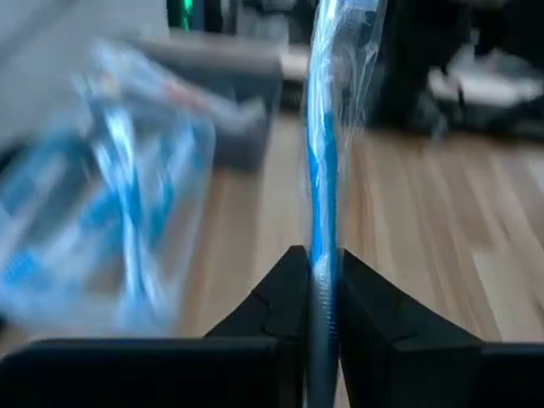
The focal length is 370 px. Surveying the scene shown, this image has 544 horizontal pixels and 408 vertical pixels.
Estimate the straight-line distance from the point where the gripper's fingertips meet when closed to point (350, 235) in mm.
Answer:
276

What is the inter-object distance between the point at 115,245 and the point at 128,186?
0.049 meters

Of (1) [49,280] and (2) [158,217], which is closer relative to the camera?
(1) [49,280]

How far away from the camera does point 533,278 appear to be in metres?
0.360

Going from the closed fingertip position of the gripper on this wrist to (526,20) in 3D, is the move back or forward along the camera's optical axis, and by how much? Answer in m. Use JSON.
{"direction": "forward", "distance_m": 0.075}

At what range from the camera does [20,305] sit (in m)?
0.251

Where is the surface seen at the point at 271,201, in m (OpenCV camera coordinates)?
(0.000, -0.003, 0.398)

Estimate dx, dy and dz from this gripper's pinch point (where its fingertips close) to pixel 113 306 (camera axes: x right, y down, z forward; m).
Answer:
(-0.132, 0.057, 0.168)

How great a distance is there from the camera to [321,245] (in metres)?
0.091

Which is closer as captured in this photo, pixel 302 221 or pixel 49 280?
pixel 49 280

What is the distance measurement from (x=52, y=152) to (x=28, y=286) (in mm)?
138

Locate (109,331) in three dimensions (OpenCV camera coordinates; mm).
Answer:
(-121, 95, 275)

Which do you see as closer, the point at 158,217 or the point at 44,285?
the point at 44,285

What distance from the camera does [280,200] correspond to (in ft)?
1.314

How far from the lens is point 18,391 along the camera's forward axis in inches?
1.45

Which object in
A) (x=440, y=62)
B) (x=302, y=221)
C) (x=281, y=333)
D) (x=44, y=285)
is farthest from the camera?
(x=440, y=62)

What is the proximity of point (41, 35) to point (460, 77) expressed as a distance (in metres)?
2.624

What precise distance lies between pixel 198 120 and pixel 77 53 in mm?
2355

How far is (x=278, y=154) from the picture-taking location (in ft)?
1.477

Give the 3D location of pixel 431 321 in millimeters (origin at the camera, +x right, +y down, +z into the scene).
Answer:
(28, 21, 63)

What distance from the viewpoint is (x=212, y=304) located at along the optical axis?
31.2cm

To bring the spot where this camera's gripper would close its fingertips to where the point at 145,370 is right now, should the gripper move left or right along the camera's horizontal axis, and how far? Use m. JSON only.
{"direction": "left", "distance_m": 0.026}

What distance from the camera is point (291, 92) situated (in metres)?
0.525

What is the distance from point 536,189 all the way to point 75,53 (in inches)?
98.95

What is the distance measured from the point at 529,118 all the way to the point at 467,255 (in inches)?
11.85

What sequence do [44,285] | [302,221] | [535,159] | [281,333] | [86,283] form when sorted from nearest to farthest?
1. [281,333]
2. [44,285]
3. [86,283]
4. [302,221]
5. [535,159]

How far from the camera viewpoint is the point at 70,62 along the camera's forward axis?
85.60 inches
